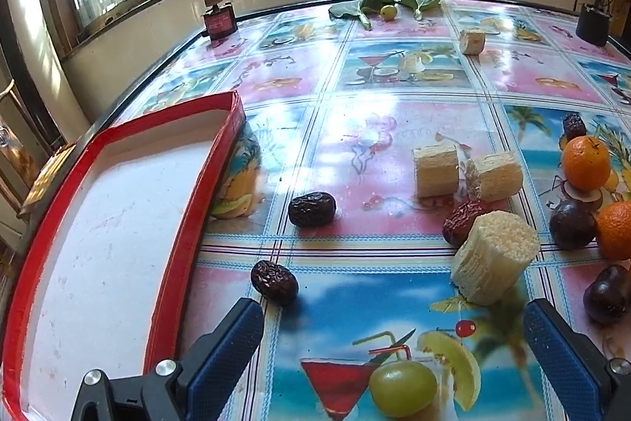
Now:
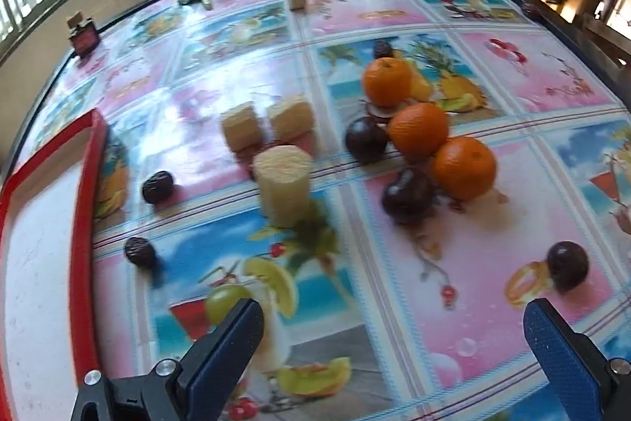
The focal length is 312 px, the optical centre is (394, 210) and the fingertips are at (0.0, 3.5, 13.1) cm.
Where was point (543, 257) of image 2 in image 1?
out of view
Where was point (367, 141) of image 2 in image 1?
[577, 230]
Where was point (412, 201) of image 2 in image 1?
[618, 303]
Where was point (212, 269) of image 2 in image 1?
[376, 332]
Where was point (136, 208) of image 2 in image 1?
[271, 224]
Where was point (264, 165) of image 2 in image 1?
[489, 231]
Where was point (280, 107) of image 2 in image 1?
[490, 163]
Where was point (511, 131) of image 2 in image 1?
out of view
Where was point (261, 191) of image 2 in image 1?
[465, 257]
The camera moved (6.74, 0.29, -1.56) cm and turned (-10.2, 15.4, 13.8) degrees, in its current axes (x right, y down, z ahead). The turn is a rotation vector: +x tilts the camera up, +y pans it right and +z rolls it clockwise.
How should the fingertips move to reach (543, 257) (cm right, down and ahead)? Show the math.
Match in image 1: out of view, so can't triangulate
Estimated depth ≈ 16.5 cm
Right of the camera ≈ 8.6 cm
Down from the camera ≈ 2.7 cm
From the fingertips = (right, down, depth) - fingertips = (8.6, 2.7, 16.5) - (0.0, 3.5, 13.1) = (8.6, -0.8, 3.4) cm
Is that point where the fingertips would close? no
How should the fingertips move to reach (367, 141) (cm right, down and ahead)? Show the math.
Match in image 1: (577, 230)
Lens distortion: too large to triangulate
Estimated depth ≈ 17.6 cm
Right of the camera = (x - centre x) × depth / focal length = (367 - 394) × 17.6 / 312 = -1.5 cm
Down from the camera = (y - centre y) × depth / focal length = (141 - 210) × 17.6 / 312 = -3.9 cm
From the fingertips = (right, down, depth) - fingertips = (-1.5, -3.9, 17.6) - (0.0, 3.5, 13.1) = (-1.5, -7.4, 4.5) cm
Is that point where the fingertips would close? no
